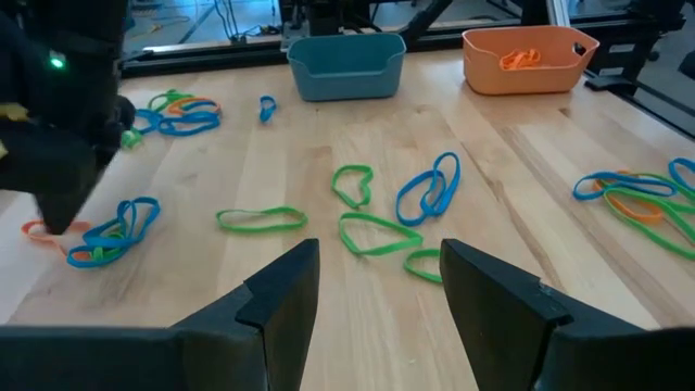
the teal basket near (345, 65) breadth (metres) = 0.142
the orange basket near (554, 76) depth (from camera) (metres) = 0.441
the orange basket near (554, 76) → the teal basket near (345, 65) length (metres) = 0.283
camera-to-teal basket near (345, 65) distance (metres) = 0.529
